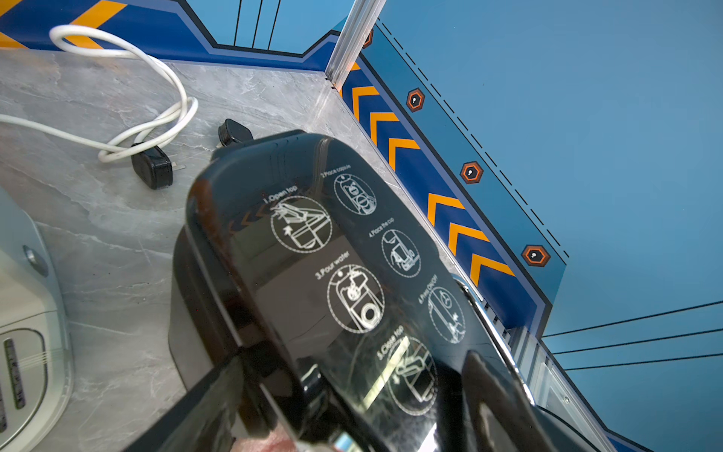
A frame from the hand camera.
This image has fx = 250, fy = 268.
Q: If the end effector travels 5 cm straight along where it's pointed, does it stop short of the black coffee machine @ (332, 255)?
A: No.
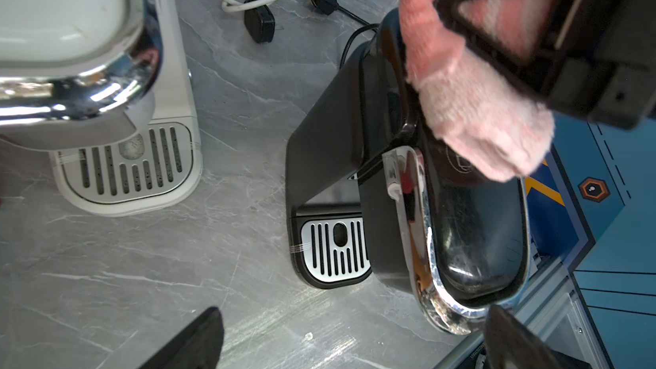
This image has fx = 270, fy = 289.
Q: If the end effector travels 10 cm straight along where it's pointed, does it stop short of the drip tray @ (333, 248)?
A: Yes.
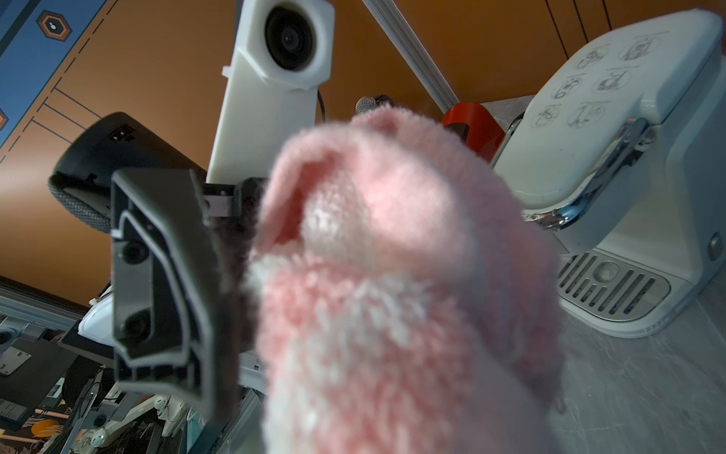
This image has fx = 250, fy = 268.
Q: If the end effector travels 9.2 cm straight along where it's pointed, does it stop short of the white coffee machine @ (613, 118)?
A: Yes.
